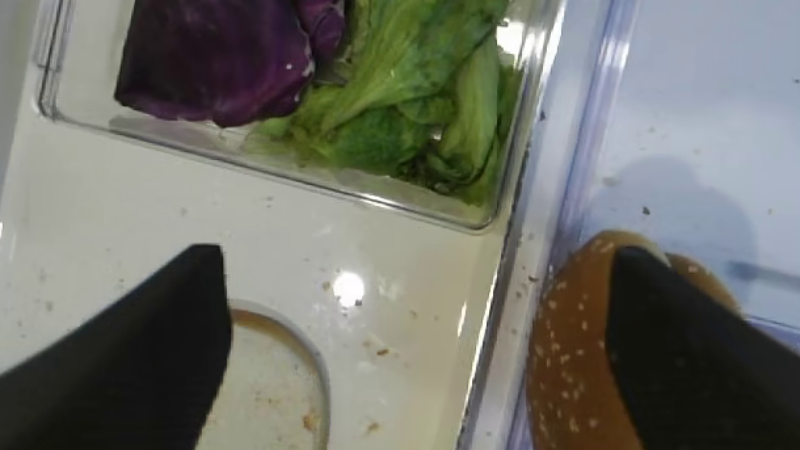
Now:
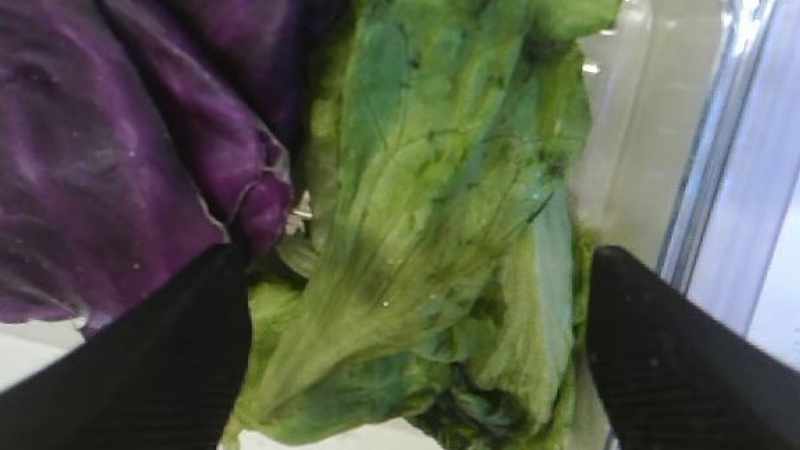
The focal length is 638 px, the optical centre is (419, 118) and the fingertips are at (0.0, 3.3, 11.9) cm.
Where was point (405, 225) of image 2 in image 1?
[404, 36]
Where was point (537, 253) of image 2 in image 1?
[478, 71]
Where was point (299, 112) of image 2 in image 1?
out of view
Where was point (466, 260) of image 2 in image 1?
[437, 60]
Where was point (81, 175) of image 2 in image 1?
[238, 0]
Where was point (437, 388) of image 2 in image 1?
[418, 146]
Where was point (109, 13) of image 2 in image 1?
out of view
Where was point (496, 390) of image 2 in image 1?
[453, 155]
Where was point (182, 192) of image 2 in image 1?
[288, 14]
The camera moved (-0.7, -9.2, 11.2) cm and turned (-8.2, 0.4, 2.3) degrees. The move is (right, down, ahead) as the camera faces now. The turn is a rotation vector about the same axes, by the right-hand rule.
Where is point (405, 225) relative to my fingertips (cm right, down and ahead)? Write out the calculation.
In image 1: (404, 36)
Lens distortion: small
With the camera's turn undone = (404, 36) rotated by (8.2, -0.4, -2.3) degrees = (394, -58)
Shift in y = -58 - 225 = -283 px
Pixels from centre = -58 - 118 = -176 px
Depth = (focal length * move down - pixels from centre * move ahead) / shift = (638 * (-9.2) - (-176) * 11.2) / (-283) = (-5869.6 - (-1971.2)) / (-283) = -3898.4 / (-283) = 13.8 cm
Right of the camera = (x - centre x) * depth / focal length = (405 - 419) * 13.8 / 638 = -0.3 cm
Down from the camera = (y - centre y) * depth / focal length = (225 - 118) * 13.8 / 638 = 2.3 cm
From the fingertips = (right, down, depth) - fingertips = (-0.3, 2.3, 13.8) - (0.0, 3.3, 11.9) = (-0.3, -1.0, 1.9) cm
Between the fingers? no
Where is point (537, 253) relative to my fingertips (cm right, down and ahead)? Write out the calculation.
In image 1: (478, 71)
Lens distortion: small
With the camera's turn undone = (478, 71) rotated by (8.2, -0.4, -2.3) degrees = (471, -25)
Shift in y = -25 - 253 = -278 px
Pixels from centre = -25 - 118 = -143 px
Depth = (focal length * move down - pixels from centre * move ahead) / shift = (638 * (-9.2) - (-143) * 11.2) / (-278) = (-5869.6 - (-1601.6)) / (-278) = -4268 / (-278) = 15.4 cm
Right of the camera = (x - centre x) * depth / focal length = (537 - 419) * 15.4 / 638 = 2.8 cm
Down from the camera = (y - centre y) * depth / focal length = (253 - 118) * 15.4 / 638 = 3.3 cm
From the fingertips = (right, down, depth) - fingertips = (2.8, 3.3, 15.4) - (0.0, 3.3, 11.9) = (2.8, 0.0, 3.5) cm
Between the fingers? no
